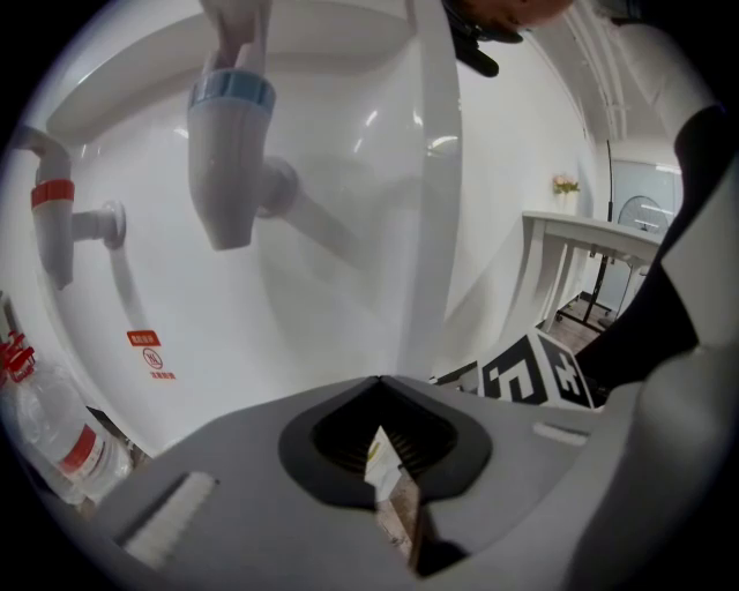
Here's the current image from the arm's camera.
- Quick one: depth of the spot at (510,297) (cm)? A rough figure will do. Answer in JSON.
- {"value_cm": 63}
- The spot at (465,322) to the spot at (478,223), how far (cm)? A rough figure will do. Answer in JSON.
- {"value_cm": 33}
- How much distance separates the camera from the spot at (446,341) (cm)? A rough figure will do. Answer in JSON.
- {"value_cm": 54}
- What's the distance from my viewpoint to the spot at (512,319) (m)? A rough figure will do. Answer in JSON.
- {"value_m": 0.67}
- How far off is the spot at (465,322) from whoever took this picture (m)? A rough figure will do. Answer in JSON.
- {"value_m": 0.55}
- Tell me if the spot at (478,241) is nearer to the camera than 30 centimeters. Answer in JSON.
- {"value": false}
